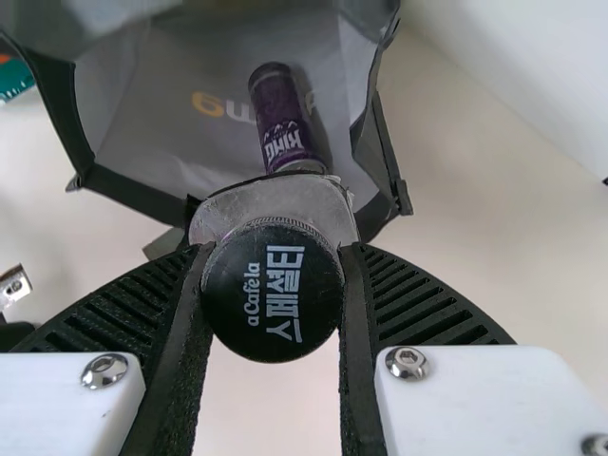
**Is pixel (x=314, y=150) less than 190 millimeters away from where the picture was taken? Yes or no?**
No

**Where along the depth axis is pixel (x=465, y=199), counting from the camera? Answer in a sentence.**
Pixel (x=465, y=199) has a depth from the camera of 402 millimeters.

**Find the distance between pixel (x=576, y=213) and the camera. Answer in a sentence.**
The estimated depth of pixel (x=576, y=213) from the camera is 387 millimeters.

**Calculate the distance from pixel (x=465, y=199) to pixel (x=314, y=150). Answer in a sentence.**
In the real scene, pixel (x=465, y=199) and pixel (x=314, y=150) are separated by 184 millimeters, point to point.

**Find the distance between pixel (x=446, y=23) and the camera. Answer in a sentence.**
The depth of pixel (x=446, y=23) is 430 millimeters.

